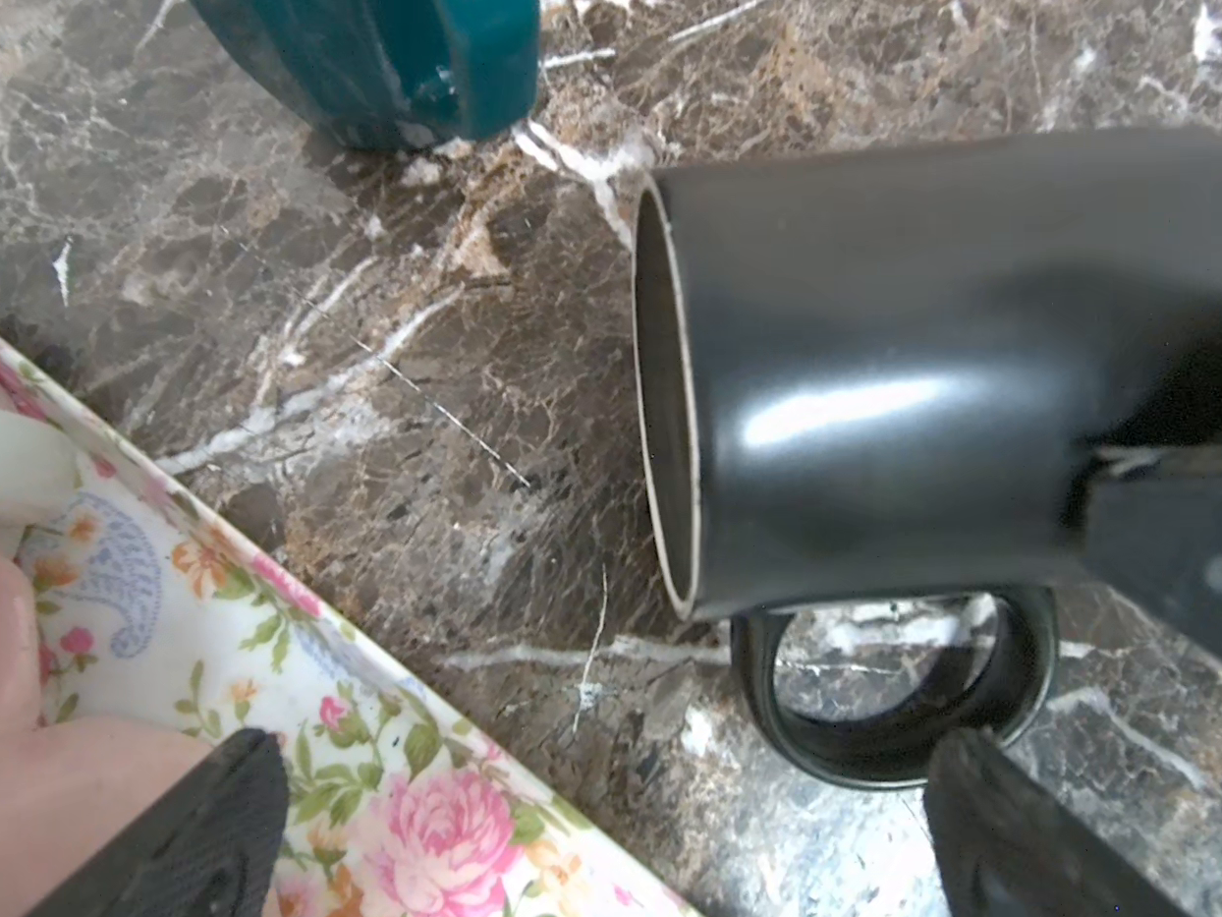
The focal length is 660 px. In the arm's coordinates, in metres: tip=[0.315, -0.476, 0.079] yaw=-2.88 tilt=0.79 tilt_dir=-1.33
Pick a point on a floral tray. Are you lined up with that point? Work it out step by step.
Floral tray: pixel (447, 874)
Where the gripper would land if it went straight down: (599, 711)
Error right in the picture ~ -0.033 m
Error up in the picture ~ -0.030 m
Picture right, in the arm's axes = (cos(yaw), sin(yaw)) = (cos(-2.88), sin(-2.88)) = (-0.966, -0.259)
Picture up, in the arm's axes = (-sin(yaw), cos(yaw)) = (0.259, -0.966)
Move = error right * picture right + error up * picture up = -0.033 * (-0.966, -0.259) + (-0.030) * (0.259, -0.966) = (0.024, 0.038) m
New position = tip + move = (0.315, -0.476) + (0.024, 0.038) = (0.339, -0.438) m
Length of the move = sqrt(0.024**2 + 0.038**2) = 0.045 m
Lined up (within 0.02 m)? 0.045 >= 0.02, so no
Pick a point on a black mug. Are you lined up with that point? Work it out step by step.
Black mug: pixel (918, 321)
Where the gripper would land if it went straight down: (599, 711)
Error right in the picture ~ 0.043 m
Error up in the picture ~ 0.056 m
Picture right, in the arm's axes = (cos(yaw), sin(yaw)) = (cos(-2.88), sin(-2.88)) = (-0.966, -0.259)
Picture up, in the arm's axes = (-sin(yaw), cos(yaw)) = (0.259, -0.966)
Move = error right * picture right + error up * picture up = 0.043 * (-0.966, -0.259) + 0.056 * (0.259, -0.966) = (-0.027, -0.065) m
New position = tip + move = (0.315, -0.476) + (-0.027, -0.065) = (0.288, -0.541) m
Length of the move = sqrt((-0.027)**2 + (-0.065)**2) = 0.070 m
Lined up (within 0.02 m)? 0.070 >= 0.02, so no
